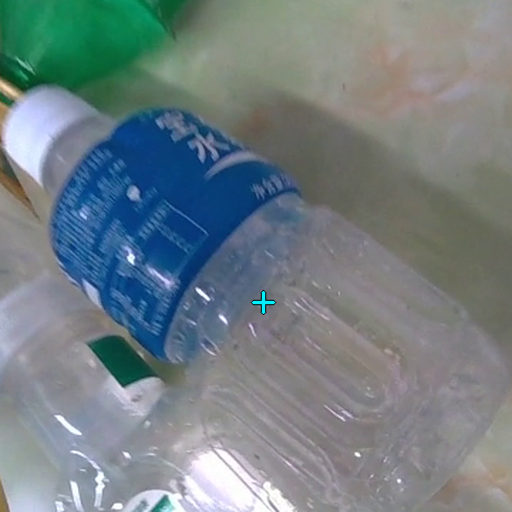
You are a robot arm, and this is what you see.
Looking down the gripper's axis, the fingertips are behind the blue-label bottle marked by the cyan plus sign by 56 mm.
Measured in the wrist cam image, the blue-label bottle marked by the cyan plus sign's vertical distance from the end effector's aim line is 7 mm up.
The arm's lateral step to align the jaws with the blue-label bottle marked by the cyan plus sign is 3 mm left.
